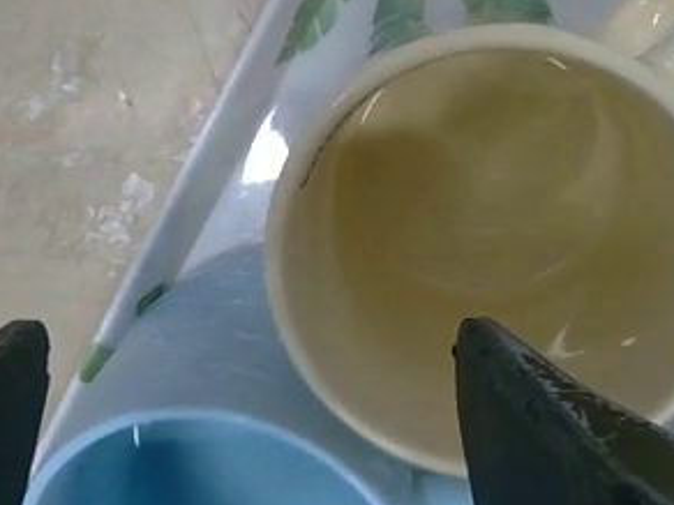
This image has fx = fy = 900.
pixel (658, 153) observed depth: 16.7 centimetres
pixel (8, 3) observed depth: 25.0 centimetres
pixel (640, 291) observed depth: 18.2 centimetres
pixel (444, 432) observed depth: 17.0 centimetres
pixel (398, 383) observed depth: 17.6 centimetres
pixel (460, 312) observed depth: 24.0 centimetres
